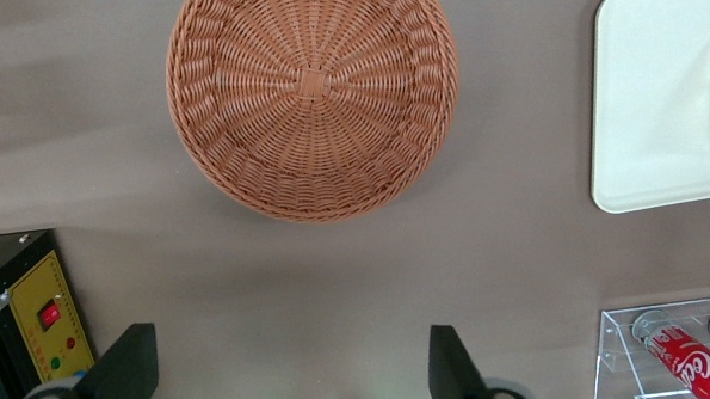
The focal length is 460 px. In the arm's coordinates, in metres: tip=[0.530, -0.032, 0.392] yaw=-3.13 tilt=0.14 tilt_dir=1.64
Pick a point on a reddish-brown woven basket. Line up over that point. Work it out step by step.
Reddish-brown woven basket: at (313, 62)
Where the gripper would land: (315, 128)
Gap right in the picture ~ -0.001 m
Gap up in the picture ~ 0.072 m
Picture right, in the arm's axes = (cos(yaw), sin(yaw)) = (cos(-3.13), sin(-3.13)) = (-1.000, -0.012)
Picture up, in the arm's axes = (-sin(yaw), cos(yaw)) = (0.012, -1.000)
Move = gap right * picture right + gap up * picture up = -0.001 * (-1.000, -0.012) + 0.072 * (0.012, -1.000) = (0.002, -0.072) m
New position = tip + move = (0.530, -0.032) + (0.002, -0.072) = (0.532, -0.104) m
Length of the move = sqrt(0.002**2 + (-0.072)**2) = 0.072 m
Lined up before moving (within 0.02 m)? 0.072 >= 0.02, so no
